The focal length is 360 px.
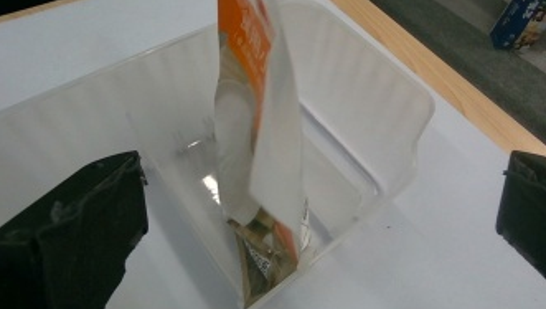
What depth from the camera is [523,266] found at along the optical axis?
24.5 centimetres

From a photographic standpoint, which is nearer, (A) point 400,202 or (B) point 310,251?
(B) point 310,251

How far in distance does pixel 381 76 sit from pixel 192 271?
17.4cm

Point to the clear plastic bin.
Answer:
(368, 101)

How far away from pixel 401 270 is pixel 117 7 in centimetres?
35.7

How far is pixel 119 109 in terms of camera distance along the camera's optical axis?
0.722 ft

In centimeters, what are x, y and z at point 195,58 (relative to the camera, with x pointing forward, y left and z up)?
(22.7, 4.9, 6.1)

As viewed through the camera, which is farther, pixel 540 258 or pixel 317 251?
pixel 317 251

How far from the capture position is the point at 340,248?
0.246m

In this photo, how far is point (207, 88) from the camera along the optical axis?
25.1 centimetres

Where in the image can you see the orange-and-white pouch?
(258, 109)

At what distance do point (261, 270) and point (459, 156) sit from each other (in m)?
0.192

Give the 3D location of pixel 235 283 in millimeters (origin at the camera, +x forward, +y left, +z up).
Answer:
(230, 24, -81)

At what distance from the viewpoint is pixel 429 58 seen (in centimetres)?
38.3

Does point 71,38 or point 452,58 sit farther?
point 452,58

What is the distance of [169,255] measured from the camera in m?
0.238

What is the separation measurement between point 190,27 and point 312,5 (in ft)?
0.514

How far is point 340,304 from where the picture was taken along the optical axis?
22.8 cm

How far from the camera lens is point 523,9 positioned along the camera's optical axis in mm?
1235
